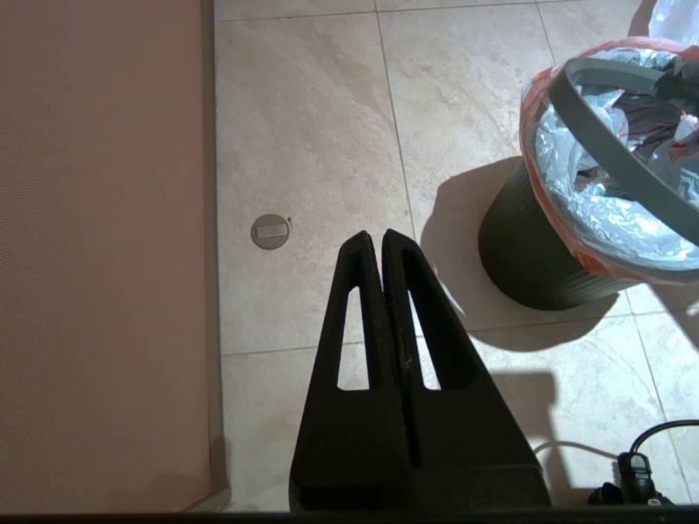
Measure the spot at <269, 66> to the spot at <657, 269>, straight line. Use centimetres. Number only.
70.5
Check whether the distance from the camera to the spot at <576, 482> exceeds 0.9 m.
Nope.
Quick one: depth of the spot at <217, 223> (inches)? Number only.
28.4
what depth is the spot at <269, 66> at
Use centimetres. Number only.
85.5
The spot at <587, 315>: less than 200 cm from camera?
Yep.
